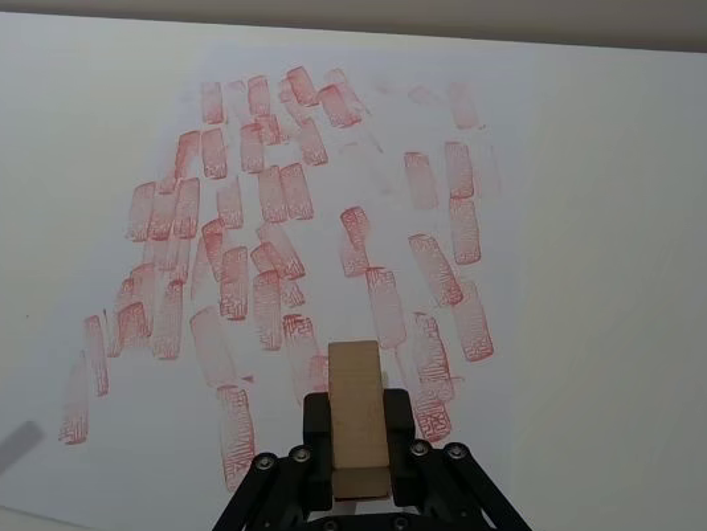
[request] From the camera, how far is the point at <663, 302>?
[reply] 22.0 centimetres
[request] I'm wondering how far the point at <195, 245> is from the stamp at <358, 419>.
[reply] 13.7 centimetres
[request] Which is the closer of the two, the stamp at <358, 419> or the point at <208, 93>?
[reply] the stamp at <358, 419>
